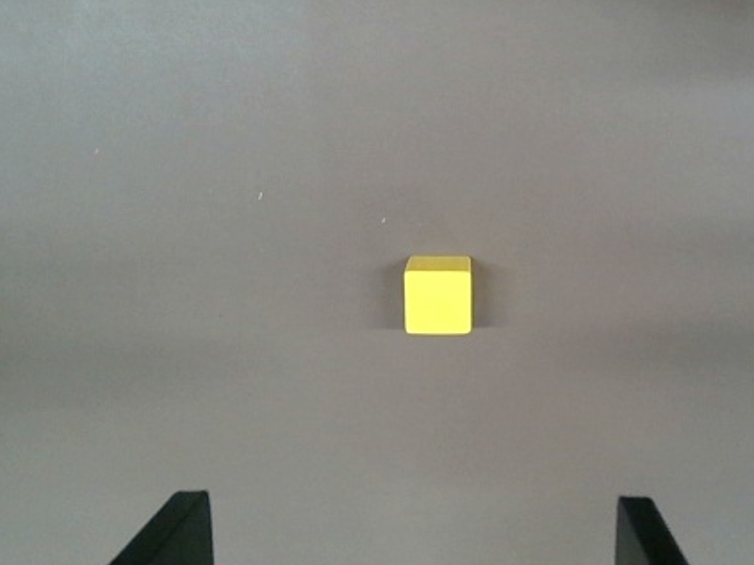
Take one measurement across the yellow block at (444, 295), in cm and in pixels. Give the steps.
Physical span ≈ 5.1 cm
Edges: (403, 295), (473, 295)
Apparent span = 473 − 403 = 70 px
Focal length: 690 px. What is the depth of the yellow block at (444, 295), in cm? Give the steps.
Depth = focal length × physical span / apparent span = 690 × 5.1 / 70 = 50.3 cm
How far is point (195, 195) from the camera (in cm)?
54.5
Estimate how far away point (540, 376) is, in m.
0.58
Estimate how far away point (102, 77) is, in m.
0.52
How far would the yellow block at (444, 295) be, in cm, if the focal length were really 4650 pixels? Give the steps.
Depth = focal length × physical span / apparent span = 4650 × 5.1 / 70 = 338.8 cm
